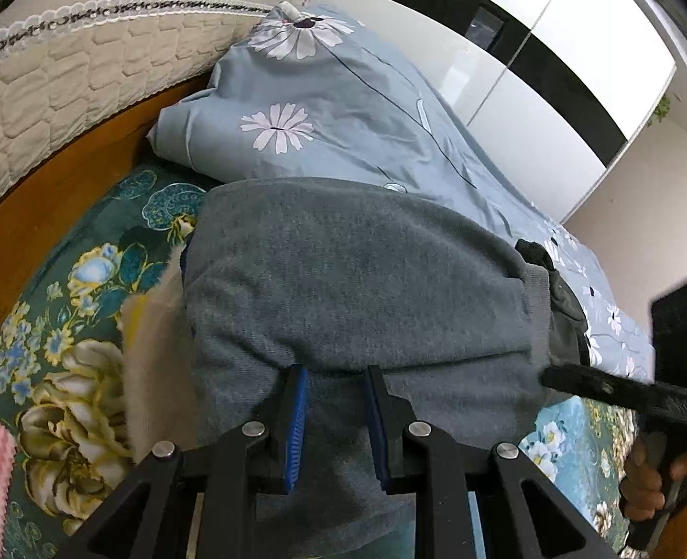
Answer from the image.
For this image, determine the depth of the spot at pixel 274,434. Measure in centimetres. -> Maybe 7.0 centimetres.
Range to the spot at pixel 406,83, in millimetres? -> Roughly 522 millimetres from the viewpoint.
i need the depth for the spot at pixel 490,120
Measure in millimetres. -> The camera is 1260 millimetres from the spot at pixel 490,120.
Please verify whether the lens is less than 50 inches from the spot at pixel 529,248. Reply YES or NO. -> YES
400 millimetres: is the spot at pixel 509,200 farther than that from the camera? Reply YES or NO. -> YES
